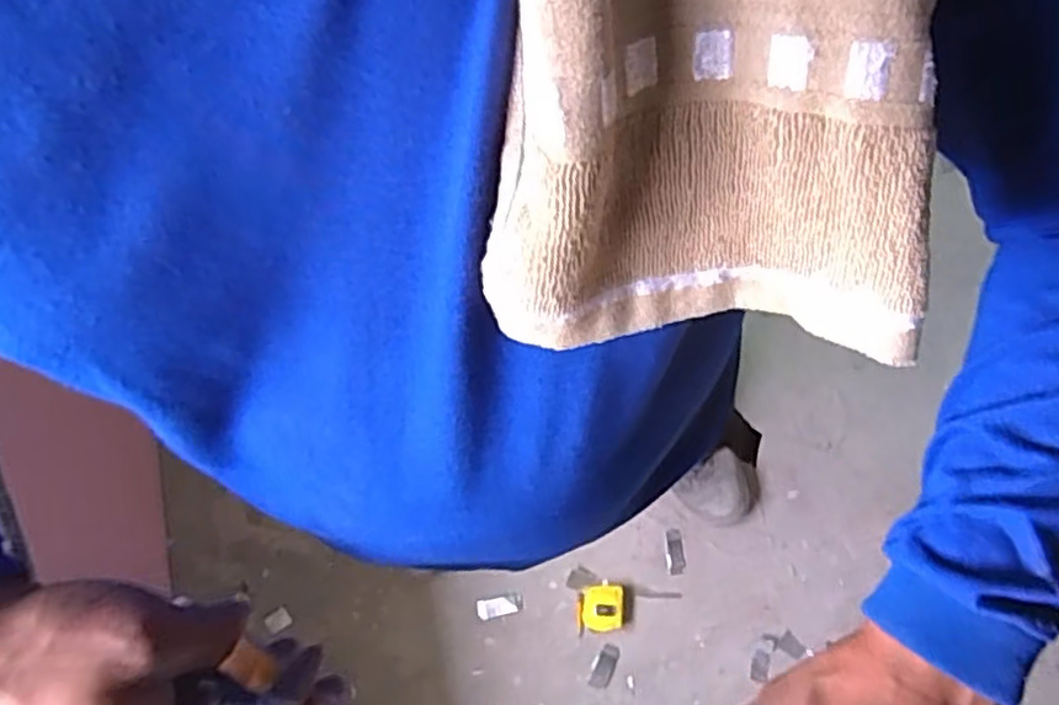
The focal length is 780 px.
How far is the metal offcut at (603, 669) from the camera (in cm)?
128.8
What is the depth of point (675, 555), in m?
1.341
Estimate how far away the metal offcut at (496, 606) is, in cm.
130.3
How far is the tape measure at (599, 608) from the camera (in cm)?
128.4
